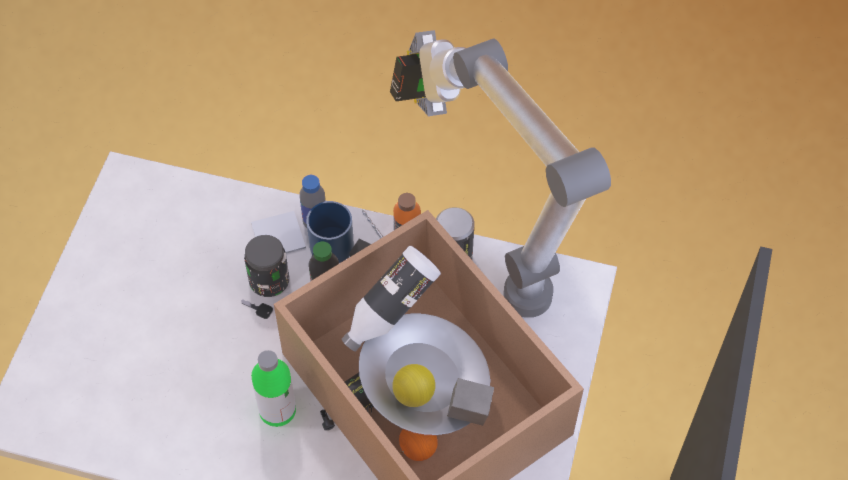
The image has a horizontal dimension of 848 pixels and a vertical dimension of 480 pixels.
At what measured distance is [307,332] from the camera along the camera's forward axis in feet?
7.687

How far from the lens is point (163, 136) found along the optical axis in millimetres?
3630

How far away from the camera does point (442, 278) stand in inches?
94.49

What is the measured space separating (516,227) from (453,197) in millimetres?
177

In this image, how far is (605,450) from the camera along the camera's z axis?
10.425 feet

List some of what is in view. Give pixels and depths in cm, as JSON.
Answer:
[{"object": "mug", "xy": [331, 228], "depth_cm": 249.8}]

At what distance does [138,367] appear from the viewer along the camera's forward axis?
235.8cm

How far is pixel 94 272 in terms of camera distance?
2454mm

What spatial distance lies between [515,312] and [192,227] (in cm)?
63.3

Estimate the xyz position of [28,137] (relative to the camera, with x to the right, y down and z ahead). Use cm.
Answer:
(-101.0, -26.2, 362.6)

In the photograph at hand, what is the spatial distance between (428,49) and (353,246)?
1.197 feet

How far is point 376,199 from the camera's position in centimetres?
353.0

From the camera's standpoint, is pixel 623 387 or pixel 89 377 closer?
pixel 89 377

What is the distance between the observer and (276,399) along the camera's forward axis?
7.275 ft

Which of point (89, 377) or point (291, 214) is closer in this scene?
point (89, 377)

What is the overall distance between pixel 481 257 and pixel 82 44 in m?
1.749

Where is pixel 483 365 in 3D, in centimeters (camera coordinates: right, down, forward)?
(9.5, 20.1, 227.0)

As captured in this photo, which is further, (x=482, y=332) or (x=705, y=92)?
(x=705, y=92)
